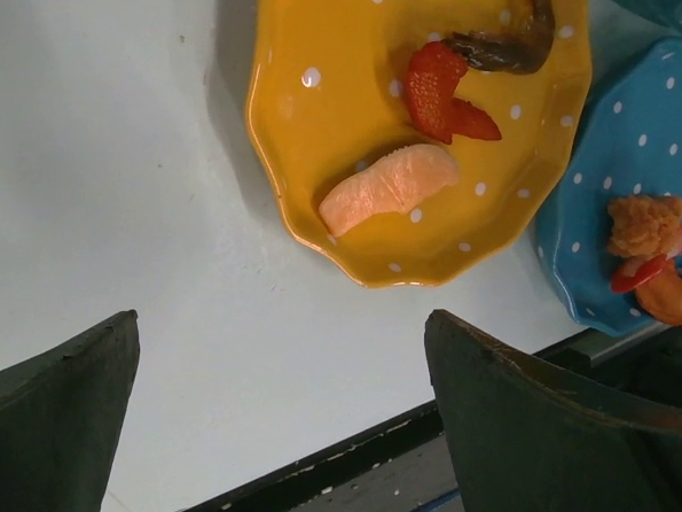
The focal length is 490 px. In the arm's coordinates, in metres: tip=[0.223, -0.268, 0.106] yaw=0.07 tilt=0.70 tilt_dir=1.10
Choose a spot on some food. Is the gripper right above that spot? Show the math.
Food: pixel (415, 170)
Going straight down, the gripper lands at: (201, 250)
Error right in the image ≈ 0.104 m
Error up in the image ≈ 0.035 m
Image right, in the arm's axes = (cos(yaw), sin(yaw)) = (cos(0.07), sin(0.07)) = (0.998, 0.070)
Image up, in the arm's axes = (-sin(yaw), cos(yaw)) = (-0.070, 0.998)
Move = error right × image right + error up × image up = 0.104 × (0.998, 0.070) + 0.035 × (-0.070, 0.998) = (0.101, 0.042) m
Target = tip + move = (0.223, -0.268) + (0.101, 0.042) = (0.324, -0.226) m
Distance to move = √(0.101² + 0.042²) = 0.109 m
Lined up (within 0.02 m)? 0.109 ≥ 0.02, so no
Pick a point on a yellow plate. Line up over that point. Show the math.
Yellow plate: pixel (341, 32)
Going straight down, the gripper lands at: (201, 250)
Error right in the image ≈ 0.065 m
Error up in the image ≈ 0.098 m
Image right, in the arm's axes = (cos(yaw), sin(yaw)) = (cos(0.07), sin(0.07)) = (0.998, 0.070)
Image up, in the arm's axes = (-sin(yaw), cos(yaw)) = (-0.070, 0.998)
Move = error right × image right + error up × image up = 0.065 × (0.998, 0.070) + 0.098 × (-0.070, 0.998) = (0.058, 0.102) m
Target = tip + move = (0.223, -0.268) + (0.058, 0.102) = (0.281, -0.166) m
Distance to move = √(0.058² + 0.102²) = 0.117 m
Lined up before moving (within 0.02 m)? 0.117 ≥ 0.02, so no
